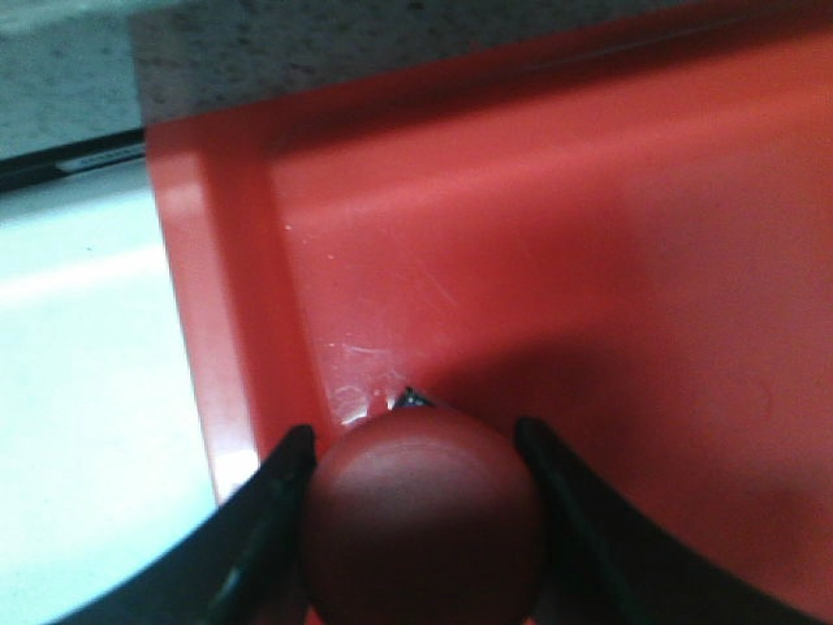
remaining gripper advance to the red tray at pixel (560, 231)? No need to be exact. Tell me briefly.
Roughly 3 in ahead of the tips.
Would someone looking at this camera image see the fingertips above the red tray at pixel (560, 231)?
No.
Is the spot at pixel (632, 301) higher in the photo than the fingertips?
Yes.
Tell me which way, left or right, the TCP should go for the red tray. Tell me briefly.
Right!
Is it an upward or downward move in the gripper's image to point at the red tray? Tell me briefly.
I'd say up.
